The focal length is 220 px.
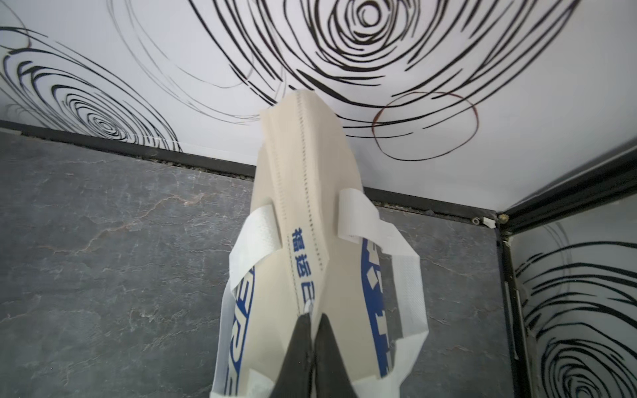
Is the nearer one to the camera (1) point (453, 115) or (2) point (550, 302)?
(1) point (453, 115)

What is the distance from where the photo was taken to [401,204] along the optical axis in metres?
0.395

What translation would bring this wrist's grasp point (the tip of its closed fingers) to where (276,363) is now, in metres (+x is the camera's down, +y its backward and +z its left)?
(0.015, 0.000, 0.016)

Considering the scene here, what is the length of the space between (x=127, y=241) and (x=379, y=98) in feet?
1.396

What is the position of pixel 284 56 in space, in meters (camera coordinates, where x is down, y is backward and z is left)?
(-0.144, -0.242, 0.031)

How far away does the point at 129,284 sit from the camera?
1.092ft

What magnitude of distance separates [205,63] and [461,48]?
0.276m

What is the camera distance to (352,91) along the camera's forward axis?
0.260m

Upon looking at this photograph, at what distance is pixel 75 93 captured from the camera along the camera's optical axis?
0.370 metres

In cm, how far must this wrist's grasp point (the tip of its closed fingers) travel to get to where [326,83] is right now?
24.1

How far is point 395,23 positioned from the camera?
19.5cm

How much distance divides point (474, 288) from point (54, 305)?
0.612 m

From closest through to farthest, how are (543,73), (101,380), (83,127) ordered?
(543,73) → (101,380) → (83,127)

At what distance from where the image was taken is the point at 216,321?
1.030 feet

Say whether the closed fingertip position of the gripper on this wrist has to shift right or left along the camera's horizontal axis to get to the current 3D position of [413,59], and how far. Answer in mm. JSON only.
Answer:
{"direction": "right", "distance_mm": 98}

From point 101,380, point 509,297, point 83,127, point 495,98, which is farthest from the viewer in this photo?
point 83,127

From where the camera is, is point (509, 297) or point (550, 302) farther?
point (509, 297)

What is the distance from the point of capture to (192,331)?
30.9 cm

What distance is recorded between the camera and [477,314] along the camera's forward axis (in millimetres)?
314

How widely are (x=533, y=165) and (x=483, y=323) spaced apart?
0.211 meters

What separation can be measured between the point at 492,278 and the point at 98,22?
0.599 m

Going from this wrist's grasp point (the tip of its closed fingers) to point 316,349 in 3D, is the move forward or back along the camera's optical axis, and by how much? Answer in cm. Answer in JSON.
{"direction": "back", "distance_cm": 2.1}

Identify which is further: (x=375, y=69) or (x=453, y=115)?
(x=453, y=115)

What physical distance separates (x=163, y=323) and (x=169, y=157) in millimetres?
279

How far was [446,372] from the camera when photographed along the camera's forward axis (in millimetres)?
288

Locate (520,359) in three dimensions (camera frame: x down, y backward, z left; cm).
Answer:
(22.5, -33.3, -31.1)

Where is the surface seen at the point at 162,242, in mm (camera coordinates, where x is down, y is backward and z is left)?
(67, -356, 240)
